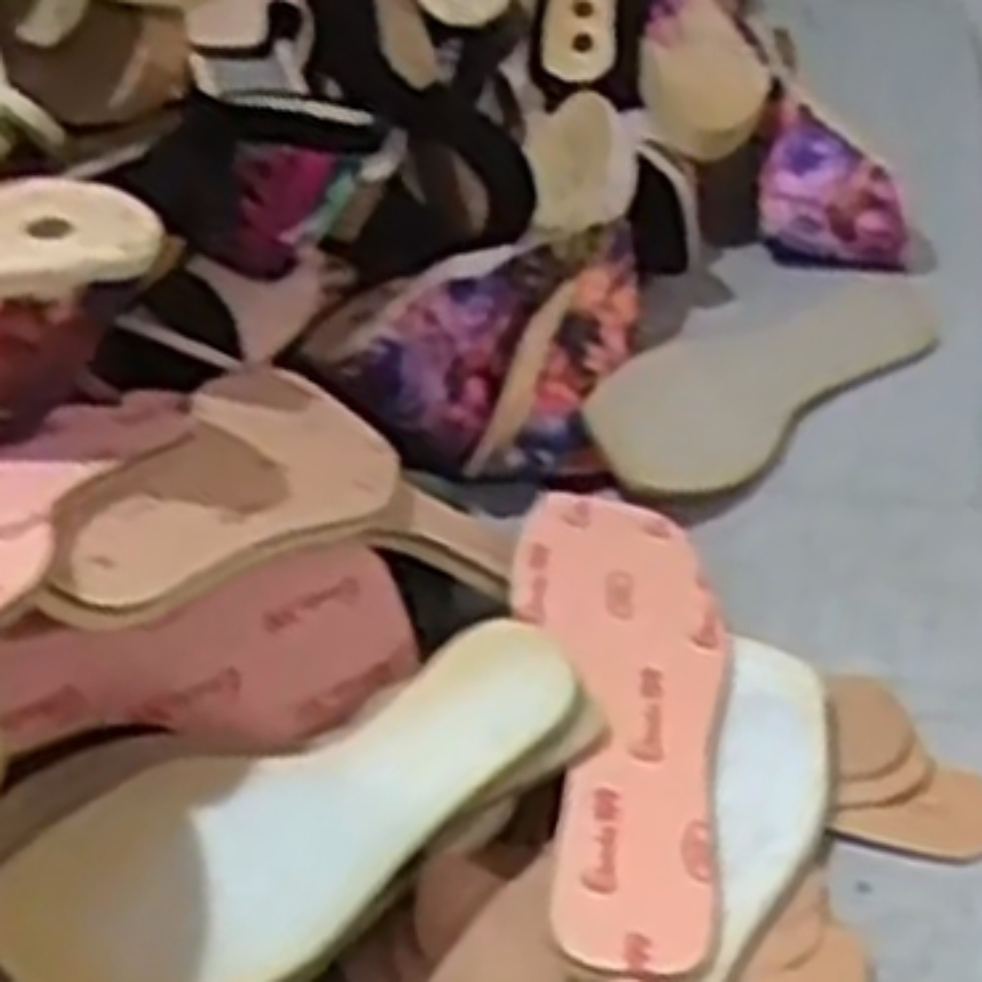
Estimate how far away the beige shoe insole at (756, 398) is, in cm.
98.4
